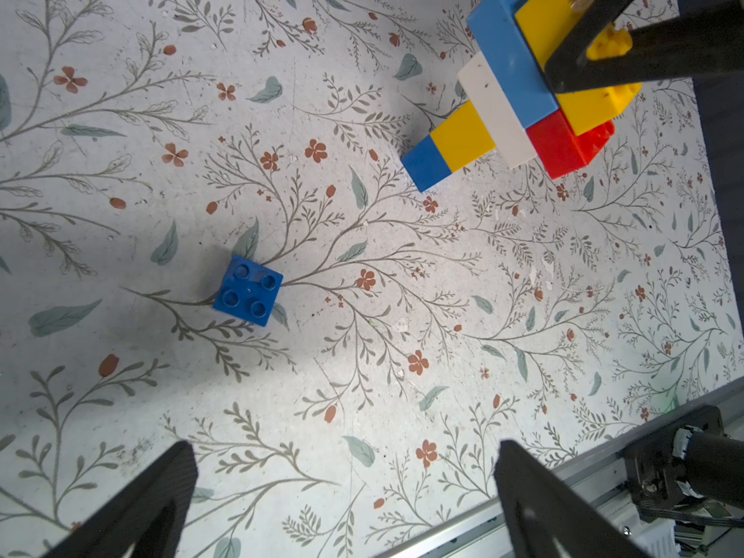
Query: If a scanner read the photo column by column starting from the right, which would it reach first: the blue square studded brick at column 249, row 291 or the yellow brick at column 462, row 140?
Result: the yellow brick
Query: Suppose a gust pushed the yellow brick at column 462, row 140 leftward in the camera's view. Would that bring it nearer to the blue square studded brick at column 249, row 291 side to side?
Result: yes
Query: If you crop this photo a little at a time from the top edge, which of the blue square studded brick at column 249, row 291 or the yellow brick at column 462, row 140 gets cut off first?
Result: the yellow brick
